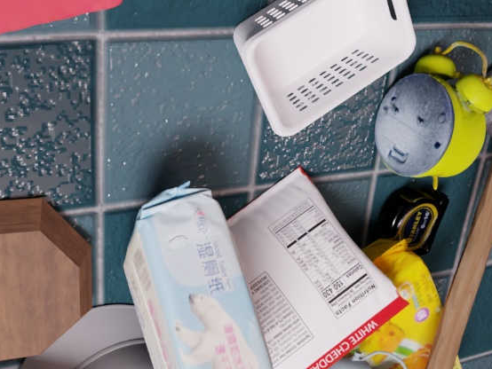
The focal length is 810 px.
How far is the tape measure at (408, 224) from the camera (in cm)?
74.1
